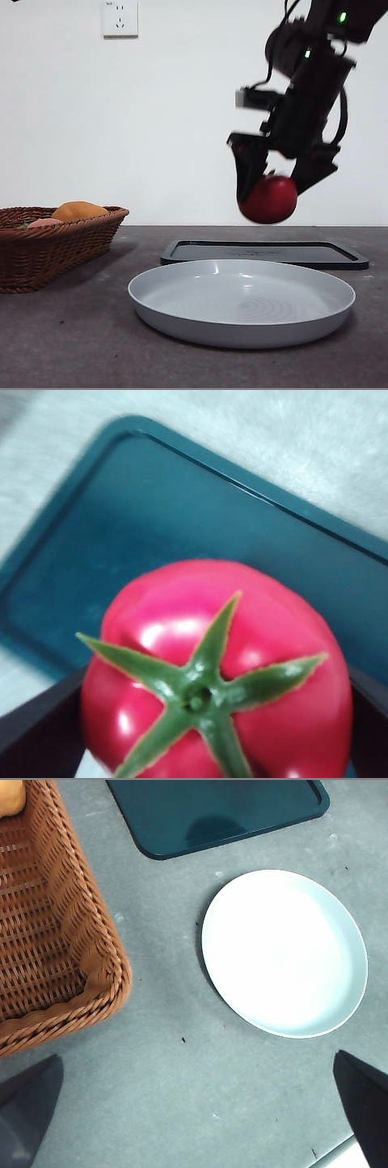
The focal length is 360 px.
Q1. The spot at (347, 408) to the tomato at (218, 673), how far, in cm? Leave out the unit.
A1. 21.6

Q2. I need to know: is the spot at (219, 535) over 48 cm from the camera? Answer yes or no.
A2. No

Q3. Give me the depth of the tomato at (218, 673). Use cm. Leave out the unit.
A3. 9.0

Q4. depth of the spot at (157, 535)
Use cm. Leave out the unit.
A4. 22.0

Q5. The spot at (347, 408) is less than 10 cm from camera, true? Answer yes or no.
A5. No

